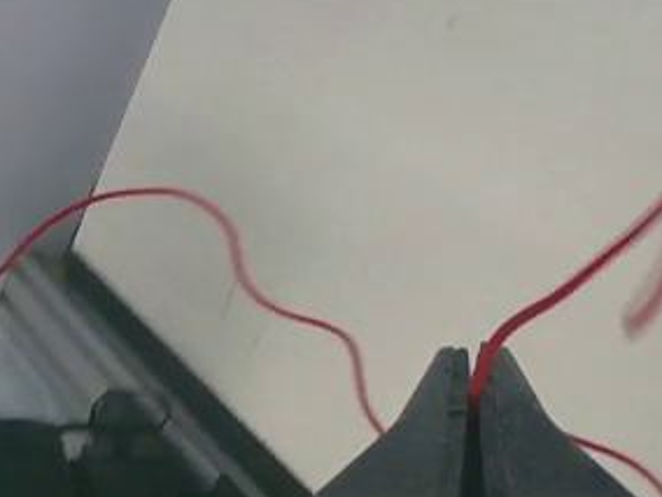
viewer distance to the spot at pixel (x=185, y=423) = 60.4 centimeters.
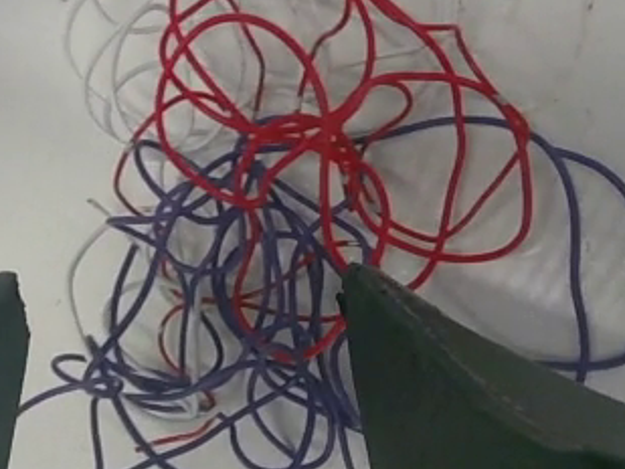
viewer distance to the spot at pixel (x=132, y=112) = 23.5 centimeters.
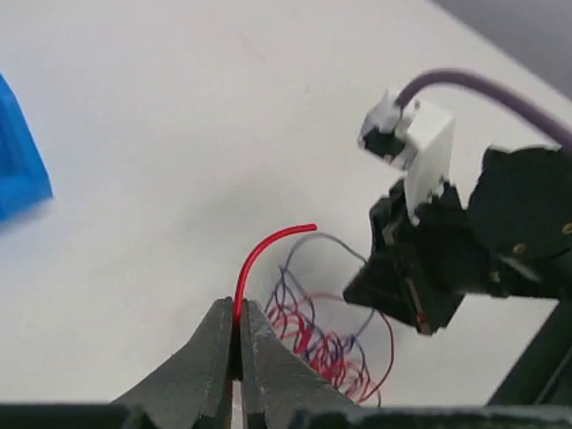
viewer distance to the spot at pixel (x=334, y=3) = 71.8 centimeters.
